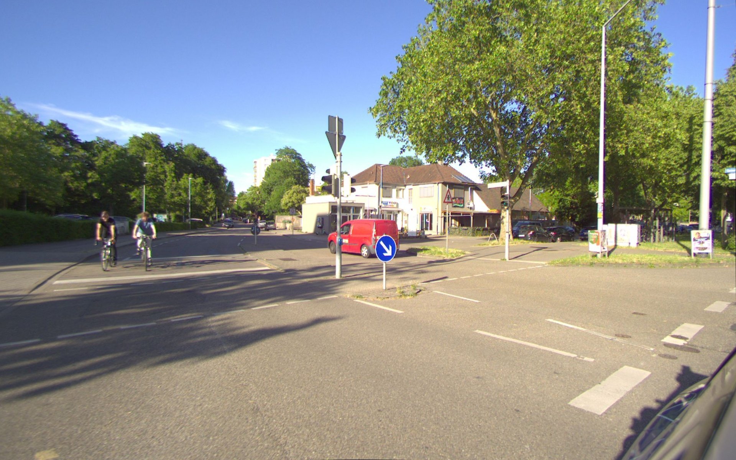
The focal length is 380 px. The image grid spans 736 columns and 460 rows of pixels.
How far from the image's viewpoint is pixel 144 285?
9.04m

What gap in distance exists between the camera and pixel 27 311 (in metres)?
6.40

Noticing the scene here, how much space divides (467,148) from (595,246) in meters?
14.1

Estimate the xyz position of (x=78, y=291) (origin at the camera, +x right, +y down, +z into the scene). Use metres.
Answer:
(-6.15, 1.37, 8.23)

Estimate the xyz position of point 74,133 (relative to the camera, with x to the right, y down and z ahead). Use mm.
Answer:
(-46560, -14267, 61284)

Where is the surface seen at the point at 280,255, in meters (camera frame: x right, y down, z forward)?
(-3.60, 1.26, 16.64)

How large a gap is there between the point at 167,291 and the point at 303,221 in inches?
1622

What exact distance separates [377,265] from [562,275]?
593cm

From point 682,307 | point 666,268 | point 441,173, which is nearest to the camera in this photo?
point 682,307

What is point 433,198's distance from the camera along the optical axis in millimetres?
49270

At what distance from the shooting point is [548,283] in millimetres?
9760

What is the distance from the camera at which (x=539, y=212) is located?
54211mm

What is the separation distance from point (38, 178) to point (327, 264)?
4348 cm

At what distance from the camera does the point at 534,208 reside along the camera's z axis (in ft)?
175

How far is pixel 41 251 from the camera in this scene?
15.5 m

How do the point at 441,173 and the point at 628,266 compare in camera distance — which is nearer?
the point at 628,266

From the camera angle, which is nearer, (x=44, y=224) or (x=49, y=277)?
(x=49, y=277)

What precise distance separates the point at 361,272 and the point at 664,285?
25.9 feet

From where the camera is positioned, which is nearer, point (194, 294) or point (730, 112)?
point (194, 294)

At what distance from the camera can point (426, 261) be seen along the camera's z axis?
50.2 feet

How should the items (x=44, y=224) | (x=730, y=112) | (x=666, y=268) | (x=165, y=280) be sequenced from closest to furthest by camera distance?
(x=165, y=280) → (x=666, y=268) → (x=44, y=224) → (x=730, y=112)

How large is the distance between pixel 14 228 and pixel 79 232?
6588 millimetres

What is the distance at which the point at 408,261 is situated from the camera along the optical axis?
50.5ft
